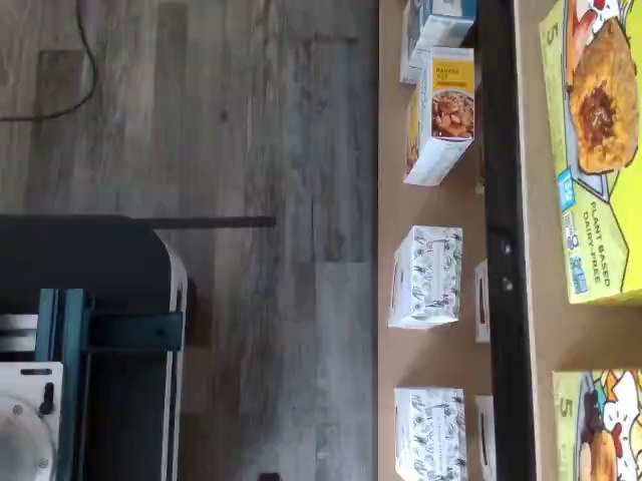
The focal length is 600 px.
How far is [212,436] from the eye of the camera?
981mm

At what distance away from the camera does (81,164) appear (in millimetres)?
1066

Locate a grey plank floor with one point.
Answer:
[272, 200]

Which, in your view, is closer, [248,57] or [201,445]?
[201,445]

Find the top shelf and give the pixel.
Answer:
(547, 336)

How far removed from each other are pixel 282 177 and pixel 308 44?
256mm

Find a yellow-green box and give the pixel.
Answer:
[593, 150]

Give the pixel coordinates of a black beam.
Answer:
(499, 150)

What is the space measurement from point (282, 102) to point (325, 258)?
0.293 metres

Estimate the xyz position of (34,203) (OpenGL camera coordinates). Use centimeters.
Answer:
(-51.0, 8.2, -105.4)

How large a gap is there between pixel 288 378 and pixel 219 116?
47.5cm

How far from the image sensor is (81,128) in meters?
1.078

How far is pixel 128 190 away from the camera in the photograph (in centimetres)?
105.7

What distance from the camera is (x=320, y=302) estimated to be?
102.1 centimetres

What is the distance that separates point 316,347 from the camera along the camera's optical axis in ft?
3.306

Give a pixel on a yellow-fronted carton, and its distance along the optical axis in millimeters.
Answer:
[440,115], 781 millimeters

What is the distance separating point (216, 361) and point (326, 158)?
1.299 ft

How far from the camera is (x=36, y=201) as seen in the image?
105.5 cm

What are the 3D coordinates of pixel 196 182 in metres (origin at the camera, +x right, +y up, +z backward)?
(-0.234, 0.120, -1.059)

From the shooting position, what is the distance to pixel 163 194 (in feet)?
3.463
